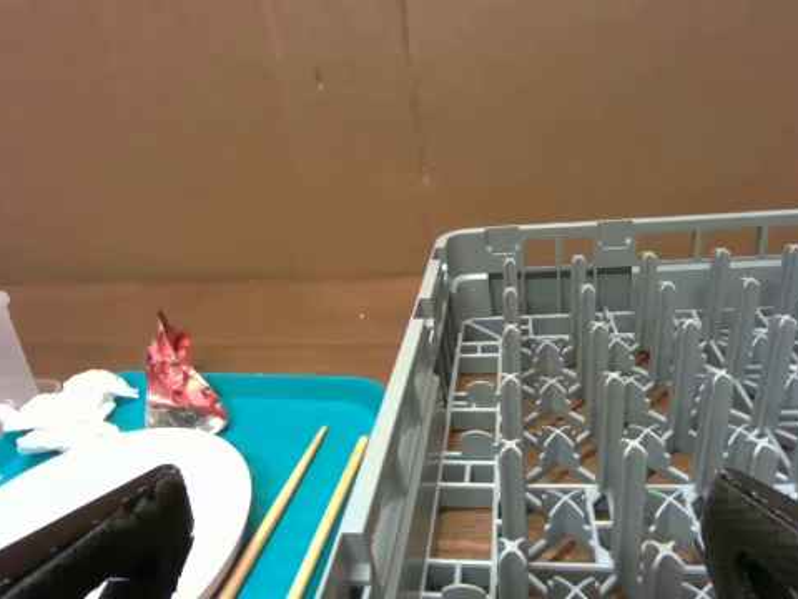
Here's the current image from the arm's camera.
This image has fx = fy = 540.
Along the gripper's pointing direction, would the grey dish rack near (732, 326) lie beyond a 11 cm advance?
yes
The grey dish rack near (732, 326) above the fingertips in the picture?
Yes.
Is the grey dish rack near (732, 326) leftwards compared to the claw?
no
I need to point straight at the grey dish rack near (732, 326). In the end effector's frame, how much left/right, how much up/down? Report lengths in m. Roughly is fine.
To line the gripper up with the grey dish rack near (732, 326) in its own frame, it should move 0.20 m to the right and 0.11 m down.
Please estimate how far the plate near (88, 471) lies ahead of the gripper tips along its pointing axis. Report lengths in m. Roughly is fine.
The fingertips would draw level with the plate near (88, 471) after a forward move of 0.21 m.
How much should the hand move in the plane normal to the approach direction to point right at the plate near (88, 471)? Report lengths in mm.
Aligning the claw with the plate near (88, 471) in the end effector's frame takes 241 mm to the left and 185 mm down.
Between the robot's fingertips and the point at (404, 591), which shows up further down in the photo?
In the photo, the point at (404, 591) appears further down.
